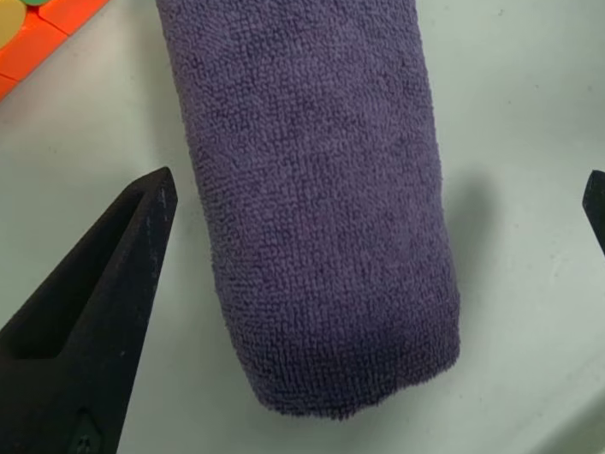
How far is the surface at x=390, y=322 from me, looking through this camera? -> 11.3cm
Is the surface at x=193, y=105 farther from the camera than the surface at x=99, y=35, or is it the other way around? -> the surface at x=99, y=35
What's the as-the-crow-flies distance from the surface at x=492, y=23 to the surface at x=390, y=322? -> 9.5cm
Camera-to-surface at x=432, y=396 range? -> 15.6cm
